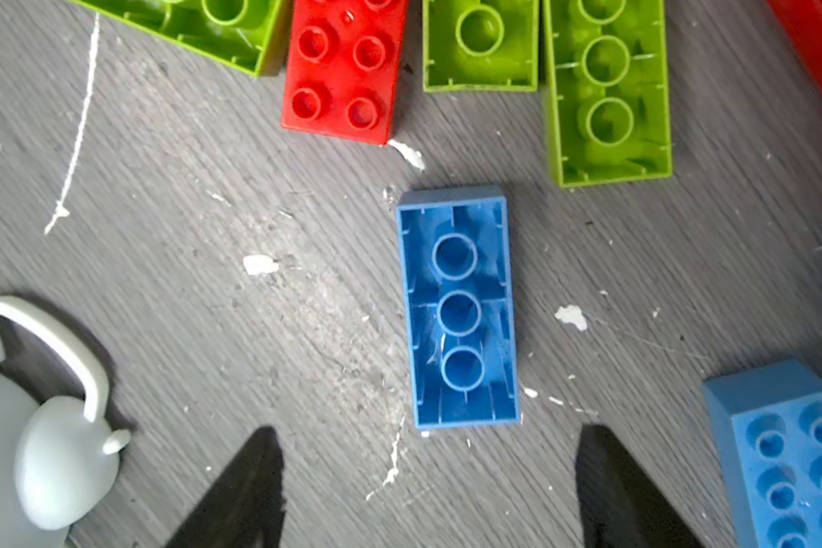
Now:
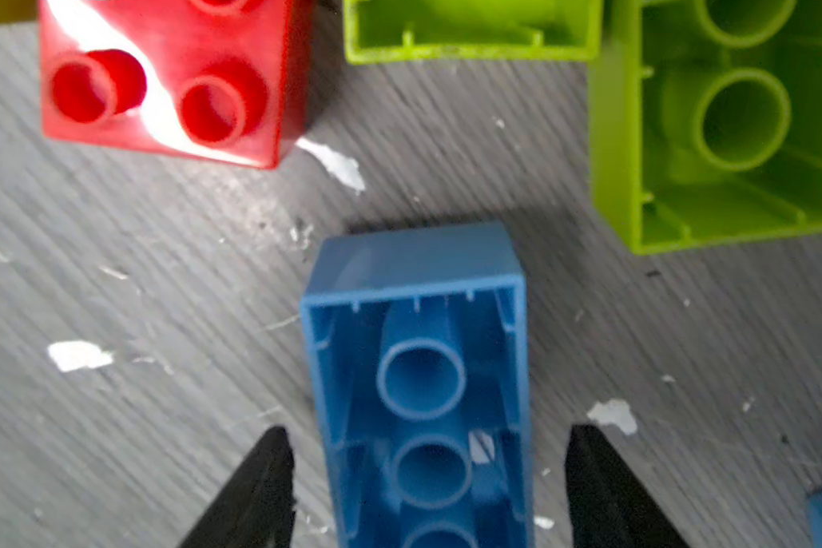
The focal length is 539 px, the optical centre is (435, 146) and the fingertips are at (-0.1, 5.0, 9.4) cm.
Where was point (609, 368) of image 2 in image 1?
[567, 284]
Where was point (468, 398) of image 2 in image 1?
[479, 273]
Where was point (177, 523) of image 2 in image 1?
[304, 380]
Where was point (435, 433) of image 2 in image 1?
[461, 289]
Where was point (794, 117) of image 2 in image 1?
[636, 121]
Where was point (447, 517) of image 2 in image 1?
[467, 342]
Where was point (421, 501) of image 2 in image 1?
[453, 331]
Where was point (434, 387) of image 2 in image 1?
[461, 263]
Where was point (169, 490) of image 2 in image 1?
[301, 356]
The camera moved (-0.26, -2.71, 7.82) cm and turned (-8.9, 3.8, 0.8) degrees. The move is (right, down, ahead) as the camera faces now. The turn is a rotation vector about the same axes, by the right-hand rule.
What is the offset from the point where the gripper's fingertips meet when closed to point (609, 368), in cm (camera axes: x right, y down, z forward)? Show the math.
In image 1: (567, 284)
Lens distortion: small
Without the rotation = (567, 284) rotated by (8.9, -3.8, -0.8) degrees = (528, 195)
Shift in y = 195 − 368 = -173 px
Pixels from centre = 195 − 146 = 49 px
Depth = (focal length × move down − pixels from centre × move ahead) / shift = (539 × (-2.71) − 49 × 7.82) / (-173) = (-1460.69 − 383.18) / (-173) = -1843.87 / (-173) = 10.7 cm
Right of the camera ≈ 3.4 cm
Down from the camera ≈ 4.1 cm
Offset = (right, down, depth) − fingertips = (3.4, 4.1, 10.7) − (-0.1, 5.0, 9.4) = (3.5, -0.9, 1.3) cm
Between the fingers? maybe
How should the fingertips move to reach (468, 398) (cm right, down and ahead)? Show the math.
In image 1: (479, 273)
Lens distortion: small
Without the rotation = (479, 273) rotated by (8.9, -3.8, -0.8) degrees = (444, 186)
Shift in y = 186 − 398 = -212 px
Pixels from centre = 186 − 146 = 40 px
Depth = (focal length × move down − pixels from centre × move ahead) / shift = (539 × (-2.71) − 40 × 7.82) / (-212) = (-1460.69 − 312.8) / (-212) = -1773.49 / (-212) = 8.4 cm
Right of the camera ≈ 0.5 cm
Down from the camera ≈ 3.7 cm
Offset = (right, down, depth) − fingertips = (0.5, 3.7, 8.4) − (-0.1, 5.0, 9.4) = (0.6, -1.3, -1.0) cm
Between the fingers? maybe
